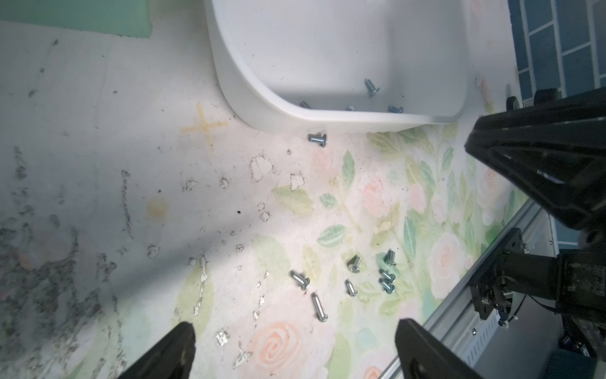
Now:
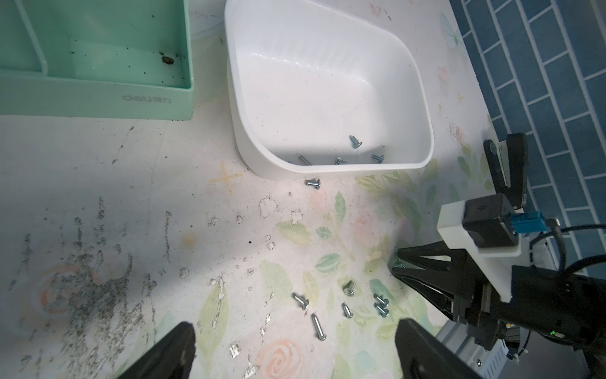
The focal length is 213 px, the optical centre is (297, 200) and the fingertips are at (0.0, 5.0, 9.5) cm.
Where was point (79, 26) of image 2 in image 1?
out of view
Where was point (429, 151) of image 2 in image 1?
[464, 102]
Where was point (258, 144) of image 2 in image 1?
[253, 79]
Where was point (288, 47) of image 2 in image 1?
out of view
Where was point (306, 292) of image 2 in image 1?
[306, 270]
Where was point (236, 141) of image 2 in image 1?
[218, 76]
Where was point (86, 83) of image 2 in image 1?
out of view
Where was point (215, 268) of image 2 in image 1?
[195, 244]
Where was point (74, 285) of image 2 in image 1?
out of view
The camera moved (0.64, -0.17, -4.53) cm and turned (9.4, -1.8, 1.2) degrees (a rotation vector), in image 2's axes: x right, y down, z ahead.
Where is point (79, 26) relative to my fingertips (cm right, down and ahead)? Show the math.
In image 1: out of view, so can't triangulate
Estimated depth ≈ 16.3 cm
Right of the camera ≈ -16.6 cm
Down from the camera ≈ -12.6 cm
Offset = (right, down, depth) − fingertips = (-16.6, -12.6, 16.3) − (0.0, 5.0, 9.5) = (-16.6, -17.6, 6.8) cm
Between the fingers? no
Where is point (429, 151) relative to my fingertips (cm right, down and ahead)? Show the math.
In image 1: (464, 102)
Lens distortion: small
With the camera's turn undone = (464, 102) rotated by (-9.4, 1.8, -1.2) degrees = (463, 137)
Disparity in x = 463 − 429 = 34 px
Pixels from centre = 463 − 297 = 166 px
Depth = (focal length × move right − pixels from centre × move ahead) ÷ disparity = (213 × 0.64 − 166 × (-4.53)) ÷ 34 = (136.32 − (-751.98)) ÷ 34 = 888.3 ÷ 34 = 26.1 cm
Right of the camera ≈ 16.2 cm
Down from the camera ≈ -5.8 cm
Offset = (right, down, depth) − fingertips = (16.2, -5.8, 26.1) − (0.0, 5.0, 9.5) = (16.2, -10.8, 16.6) cm
Between the fingers? no
